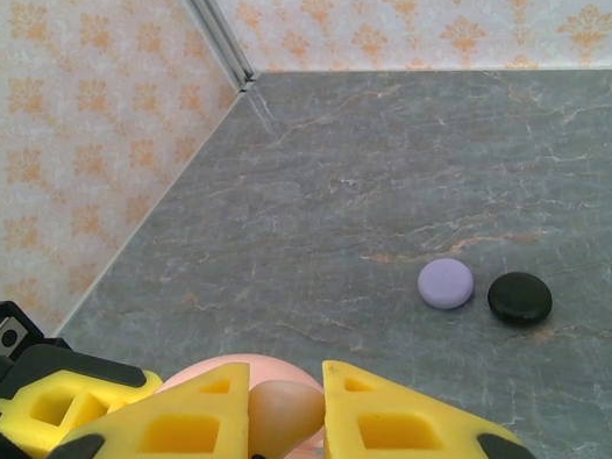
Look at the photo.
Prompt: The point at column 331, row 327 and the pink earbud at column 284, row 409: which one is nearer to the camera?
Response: the pink earbud at column 284, row 409

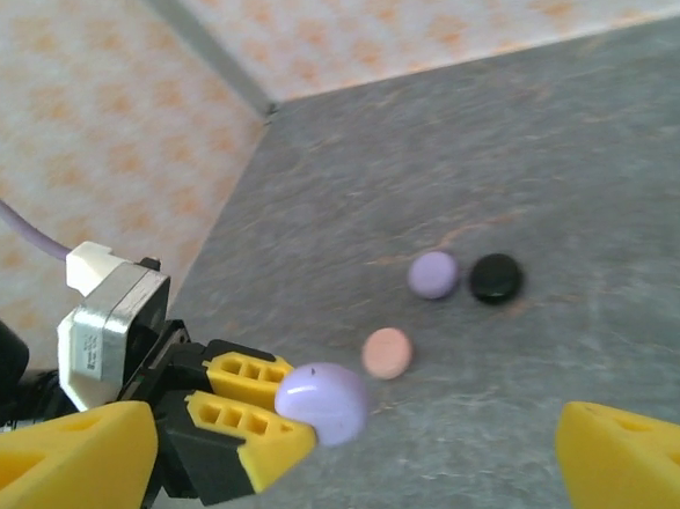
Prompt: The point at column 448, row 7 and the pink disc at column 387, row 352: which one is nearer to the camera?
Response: the pink disc at column 387, row 352

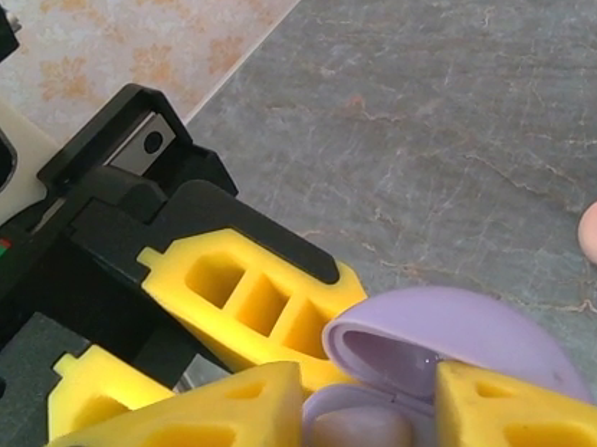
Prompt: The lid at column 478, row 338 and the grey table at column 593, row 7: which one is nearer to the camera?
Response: the lid

